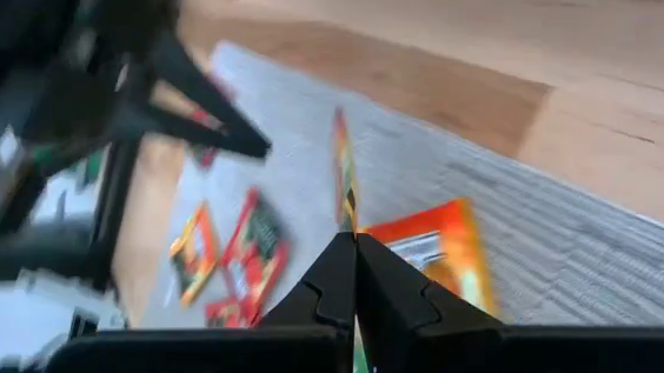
### Check which of the spot at x=72, y=231 and the spot at x=30, y=212 is farther from the camera.
The spot at x=72, y=231

### Estimate the distance from the camera to the spot at x=45, y=277.
495 mm

### Give an estimate of the distance between the spot at x=629, y=130 and the spot at x=45, y=277.
624 mm

### please estimate depth for the spot at x=385, y=147
198 mm

